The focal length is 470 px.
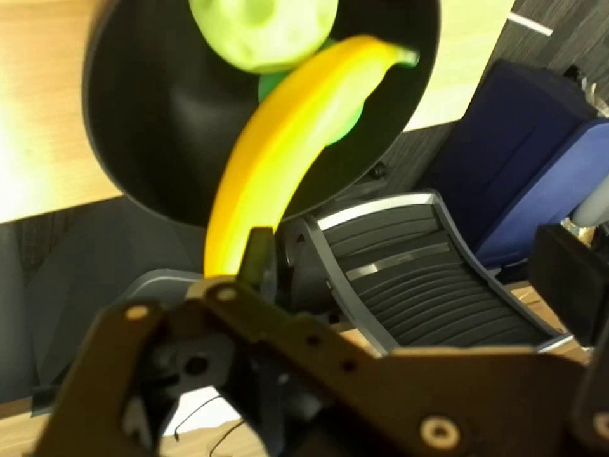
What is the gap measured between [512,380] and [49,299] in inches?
50.14

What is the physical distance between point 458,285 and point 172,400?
3.475ft

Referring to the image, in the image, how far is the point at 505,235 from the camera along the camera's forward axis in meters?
1.630

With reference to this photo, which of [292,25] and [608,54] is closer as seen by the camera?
[292,25]

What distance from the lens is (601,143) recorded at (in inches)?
58.04

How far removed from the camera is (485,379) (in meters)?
0.085

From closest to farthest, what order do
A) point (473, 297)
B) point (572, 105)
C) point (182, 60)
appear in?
point (182, 60) → point (473, 297) → point (572, 105)

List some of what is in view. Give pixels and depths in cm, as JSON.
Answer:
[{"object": "blue seat", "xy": [531, 165], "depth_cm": 145.3}]

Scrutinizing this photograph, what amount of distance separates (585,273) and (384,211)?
3.420 ft

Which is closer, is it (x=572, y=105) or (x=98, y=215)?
(x=98, y=215)

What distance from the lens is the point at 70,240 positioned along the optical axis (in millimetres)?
1177

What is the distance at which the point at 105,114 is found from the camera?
215 mm

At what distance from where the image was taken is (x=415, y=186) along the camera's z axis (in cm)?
176.0

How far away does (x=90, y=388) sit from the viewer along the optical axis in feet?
0.275

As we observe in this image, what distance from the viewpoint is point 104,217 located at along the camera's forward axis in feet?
3.597

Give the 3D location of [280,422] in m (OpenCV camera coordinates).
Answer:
(-0.005, 0.040, 0.097)

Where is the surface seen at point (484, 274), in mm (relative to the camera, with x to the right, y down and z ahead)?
(438, 112, 1111)

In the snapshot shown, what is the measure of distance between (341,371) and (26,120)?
227 millimetres
